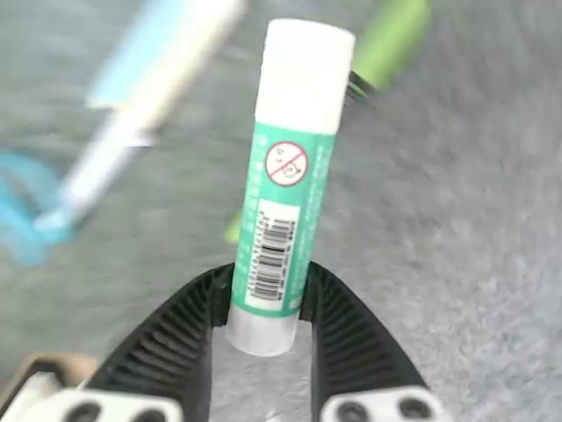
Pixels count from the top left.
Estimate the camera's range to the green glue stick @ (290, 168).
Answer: About 10.1 cm.
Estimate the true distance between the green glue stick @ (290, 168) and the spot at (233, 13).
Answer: About 11.3 cm.
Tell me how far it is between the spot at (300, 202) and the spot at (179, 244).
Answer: About 12.7 cm.
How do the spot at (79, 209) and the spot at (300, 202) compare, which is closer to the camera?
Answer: The spot at (300, 202).
